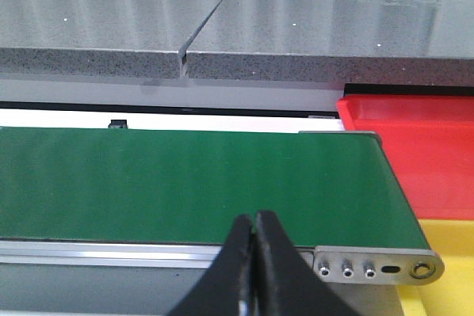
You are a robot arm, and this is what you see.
the yellow tray seen at column 465, row 302 horizontal offset from tool tip ... 15.5 centimetres right
the yellow tray seen at column 465, row 302 axial distance ahead of gripper ... 13.4 centimetres
the yellow tray seen at column 465, row 302 vertical alignment error from the gripper's centerline, hand camera ... 14.7 centimetres down
